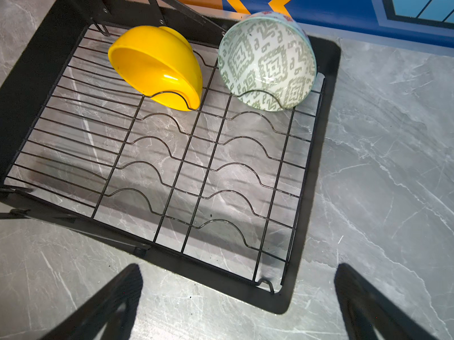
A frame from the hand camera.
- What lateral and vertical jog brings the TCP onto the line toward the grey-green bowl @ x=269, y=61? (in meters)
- 0.044 meters right, then 0.087 meters up
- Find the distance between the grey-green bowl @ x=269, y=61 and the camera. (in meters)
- about 0.266 meters
